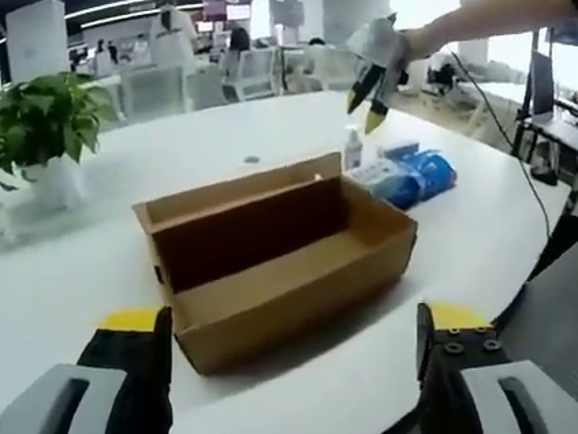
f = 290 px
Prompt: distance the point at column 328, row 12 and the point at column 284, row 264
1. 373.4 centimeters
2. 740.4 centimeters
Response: 2.

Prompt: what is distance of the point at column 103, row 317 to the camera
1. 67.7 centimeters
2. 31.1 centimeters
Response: 2.

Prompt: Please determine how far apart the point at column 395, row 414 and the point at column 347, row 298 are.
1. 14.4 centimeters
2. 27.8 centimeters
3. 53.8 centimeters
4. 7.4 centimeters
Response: 1.

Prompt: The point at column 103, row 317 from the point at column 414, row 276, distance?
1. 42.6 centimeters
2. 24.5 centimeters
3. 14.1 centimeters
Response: 1.

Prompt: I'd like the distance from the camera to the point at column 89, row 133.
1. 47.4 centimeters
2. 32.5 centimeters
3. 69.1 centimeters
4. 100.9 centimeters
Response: 1.

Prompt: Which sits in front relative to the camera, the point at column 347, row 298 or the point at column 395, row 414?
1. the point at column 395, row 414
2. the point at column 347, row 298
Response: 1.

